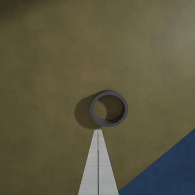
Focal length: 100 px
Q1. Which is nearer in depth, the surface at column 23, row 143 or the surface at column 44, row 62? Answer in a sentence.
A1. The surface at column 44, row 62 is closer.

Q2. the surface at column 44, row 178 further from lens than the surface at column 138, row 15
Yes or no?
A2. yes

Q3. Using depth, how far is the surface at column 41, row 150 from the surface at column 138, row 15? Tell me briefly.
A3. Around 427 mm.

Q4. Depth to the surface at column 175, row 108, please. Tell me briefly.
A4. Close to 277 mm.

Q5. Find the depth of the surface at column 41, row 150. Answer in a sentence.
A5. I'd say 311 mm.

Q6. What's the depth to the surface at column 22, row 49? Answer in a sentence.
A6. I'd say 239 mm.

Q7. The surface at column 44, row 178 to the surface at column 22, row 49, how far? Tell me briefly.
A7. About 386 mm, straight-line.

